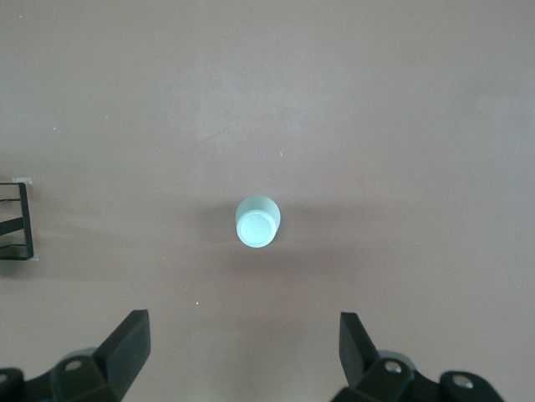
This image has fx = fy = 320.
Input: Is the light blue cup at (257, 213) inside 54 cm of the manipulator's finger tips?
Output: yes
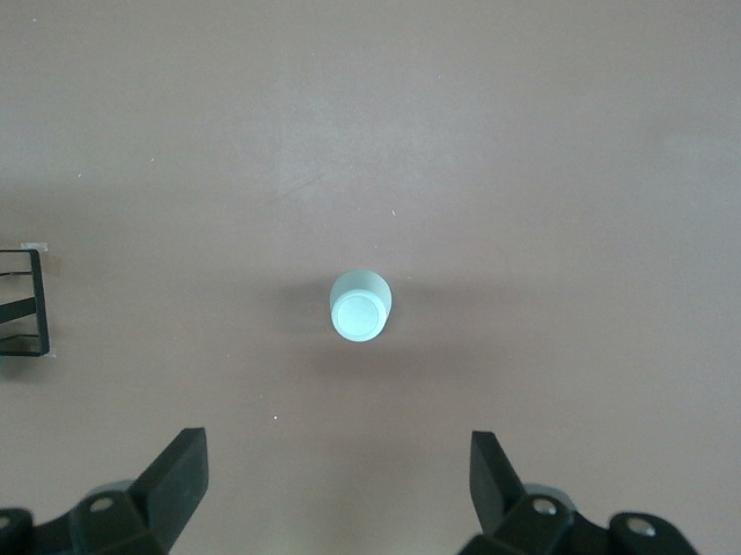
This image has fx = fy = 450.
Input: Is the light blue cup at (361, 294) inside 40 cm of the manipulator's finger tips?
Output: yes
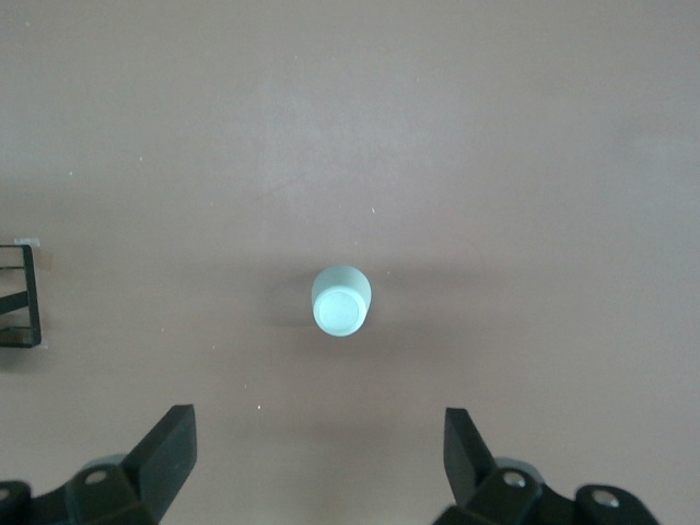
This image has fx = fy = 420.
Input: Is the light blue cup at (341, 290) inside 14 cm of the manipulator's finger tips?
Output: no
